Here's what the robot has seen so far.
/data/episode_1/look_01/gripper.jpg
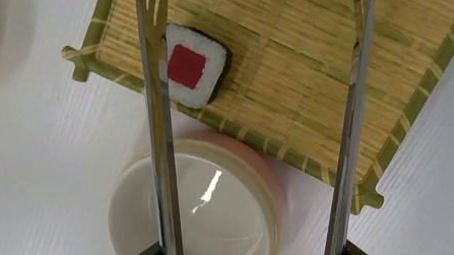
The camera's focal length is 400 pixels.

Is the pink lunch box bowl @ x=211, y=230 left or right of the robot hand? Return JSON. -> {"result": "left"}
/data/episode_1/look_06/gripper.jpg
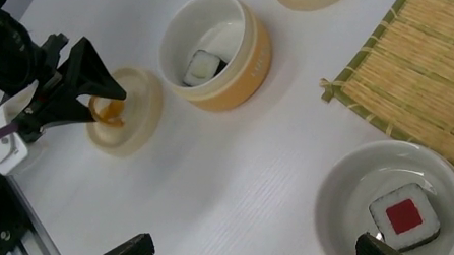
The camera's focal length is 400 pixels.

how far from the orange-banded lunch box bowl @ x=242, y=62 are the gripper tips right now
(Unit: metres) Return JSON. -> {"result_m": 0.273}
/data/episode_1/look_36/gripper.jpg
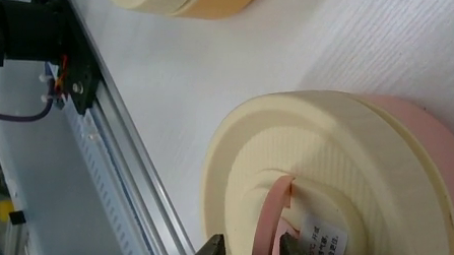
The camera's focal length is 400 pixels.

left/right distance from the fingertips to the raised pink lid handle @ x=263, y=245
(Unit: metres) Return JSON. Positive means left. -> {"left_m": -0.004}
